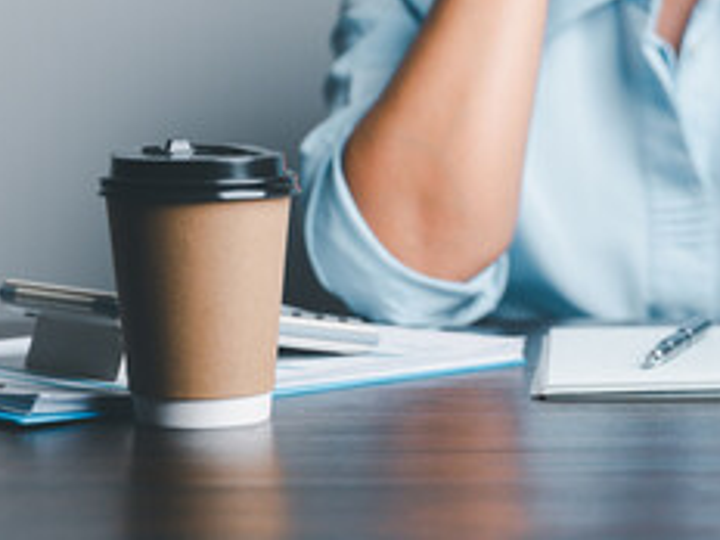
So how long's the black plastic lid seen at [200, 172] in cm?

8.5 cm

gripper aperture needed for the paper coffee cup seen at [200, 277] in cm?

7.5 cm

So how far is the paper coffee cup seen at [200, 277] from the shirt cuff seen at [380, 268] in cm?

46.9 cm

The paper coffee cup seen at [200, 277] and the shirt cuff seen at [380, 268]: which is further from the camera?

the shirt cuff

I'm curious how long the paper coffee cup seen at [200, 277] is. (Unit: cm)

12.6 cm

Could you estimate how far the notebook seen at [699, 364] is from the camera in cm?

116.6 cm

